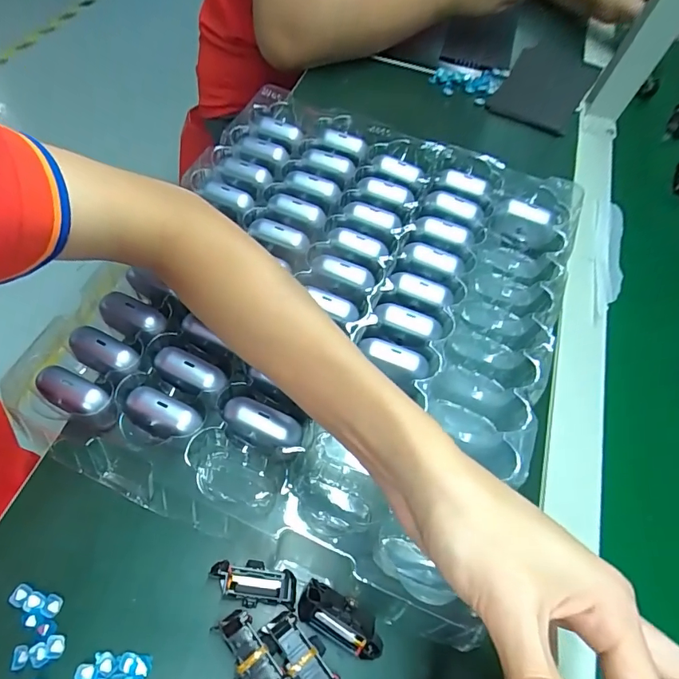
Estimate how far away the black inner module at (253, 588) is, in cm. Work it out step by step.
Endpoints: (209, 576), (296, 582)
Physical span ≈ 5.6 cm
Span in pixels = sqrt((296 - 209)^2 + (582 - 576)^2) = 87 px
Focal length ≈ 450 px
Depth = focal length * physical span / span in pixels = 450 * 5.6 / 87 = 29.0 cm
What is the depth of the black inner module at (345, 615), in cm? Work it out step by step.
Endpoints: (300, 594), (383, 647)
Physical span ≈ 6.1 cm
Span in pixels = sqrt((383 - 300)^2 + (647 - 594)^2) = 98 px
Depth = focal length * physical span / span in pixels = 450 * 6.1 / 98 = 28.0 cm
